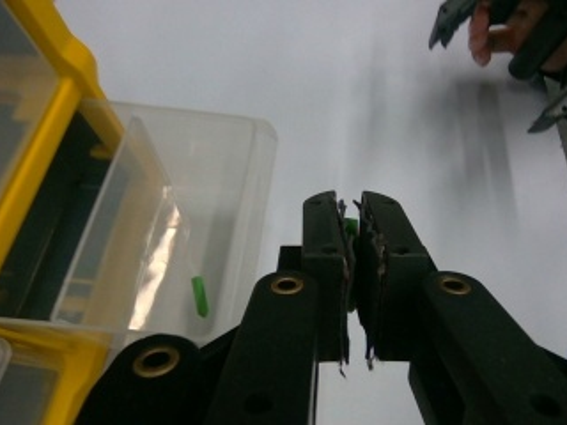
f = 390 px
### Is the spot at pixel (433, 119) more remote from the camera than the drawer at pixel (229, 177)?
yes

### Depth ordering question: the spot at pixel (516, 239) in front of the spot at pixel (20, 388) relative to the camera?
no

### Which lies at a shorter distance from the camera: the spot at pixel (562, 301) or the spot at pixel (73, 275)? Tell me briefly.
Should be the spot at pixel (73, 275).

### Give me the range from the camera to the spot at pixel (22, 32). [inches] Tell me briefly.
Approximately 6.9 in.

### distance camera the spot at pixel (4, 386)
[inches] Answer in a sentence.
It's roughly 7.4 in from the lens.

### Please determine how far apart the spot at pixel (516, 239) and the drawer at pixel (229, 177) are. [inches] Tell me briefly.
Around 8.7 in, point to point.

